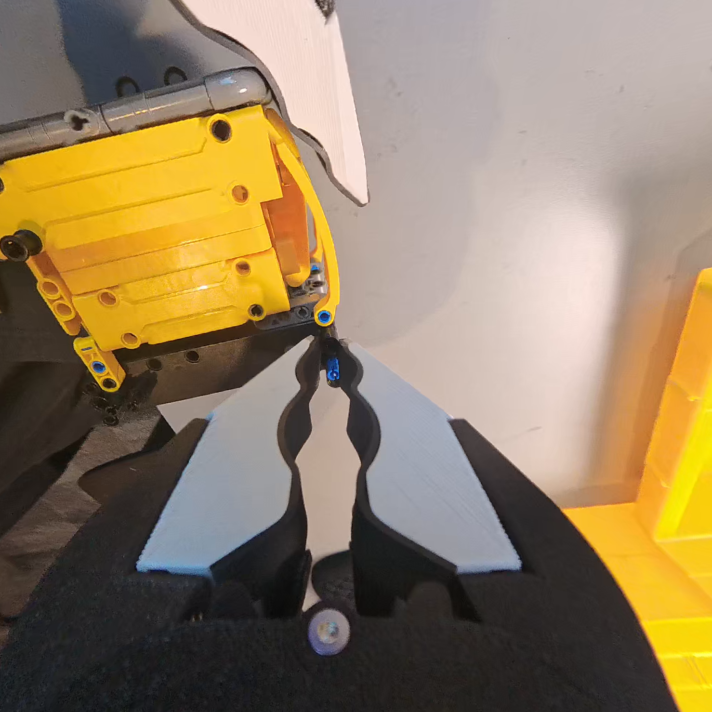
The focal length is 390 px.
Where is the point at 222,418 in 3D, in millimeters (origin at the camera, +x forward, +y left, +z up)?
(92, 33, -16)

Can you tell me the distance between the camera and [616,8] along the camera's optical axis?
183 millimetres

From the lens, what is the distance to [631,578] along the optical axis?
0.289m

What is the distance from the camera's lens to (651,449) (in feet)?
0.909

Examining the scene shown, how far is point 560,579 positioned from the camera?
6.1cm

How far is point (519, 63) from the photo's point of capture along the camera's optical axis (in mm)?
192

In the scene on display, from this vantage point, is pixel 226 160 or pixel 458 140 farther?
pixel 458 140

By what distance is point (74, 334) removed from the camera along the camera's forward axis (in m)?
0.139

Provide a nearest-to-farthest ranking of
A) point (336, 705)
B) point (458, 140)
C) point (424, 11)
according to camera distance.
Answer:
point (336, 705) < point (424, 11) < point (458, 140)

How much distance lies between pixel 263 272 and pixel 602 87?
0.607ft

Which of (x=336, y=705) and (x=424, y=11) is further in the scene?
(x=424, y=11)

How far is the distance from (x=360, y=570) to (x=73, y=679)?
37.1 cm

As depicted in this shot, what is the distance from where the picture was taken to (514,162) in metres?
0.212

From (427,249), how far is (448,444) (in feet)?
0.553

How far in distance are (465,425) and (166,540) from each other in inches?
2.70

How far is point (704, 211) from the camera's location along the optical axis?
0.227 m

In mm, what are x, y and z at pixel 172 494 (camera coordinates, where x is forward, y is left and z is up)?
(72, 36, -27)

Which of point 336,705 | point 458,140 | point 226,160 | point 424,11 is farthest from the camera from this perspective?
point 458,140

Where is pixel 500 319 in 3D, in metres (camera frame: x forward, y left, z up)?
(0.258, -0.091, 0.022)

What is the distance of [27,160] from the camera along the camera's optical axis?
10.3 cm

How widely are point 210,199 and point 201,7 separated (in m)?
0.042
